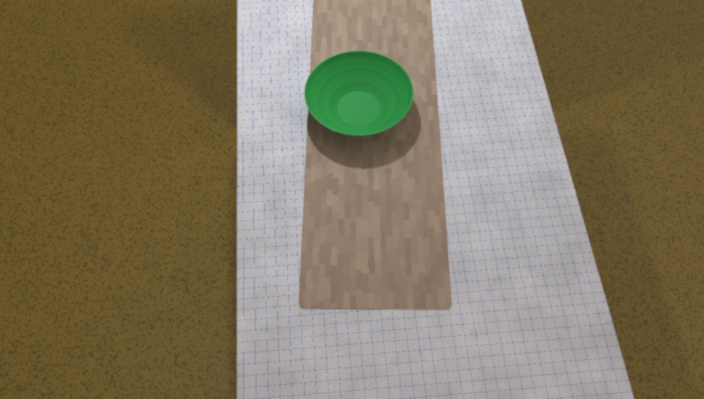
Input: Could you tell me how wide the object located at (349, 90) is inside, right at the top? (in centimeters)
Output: 16.6
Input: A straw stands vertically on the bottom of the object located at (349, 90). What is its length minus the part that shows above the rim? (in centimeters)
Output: 4.1
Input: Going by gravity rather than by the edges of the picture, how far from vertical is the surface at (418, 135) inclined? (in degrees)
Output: 90
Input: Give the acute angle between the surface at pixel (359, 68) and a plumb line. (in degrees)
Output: 51
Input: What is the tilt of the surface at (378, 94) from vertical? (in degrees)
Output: 59
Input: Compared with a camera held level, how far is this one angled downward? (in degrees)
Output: 59
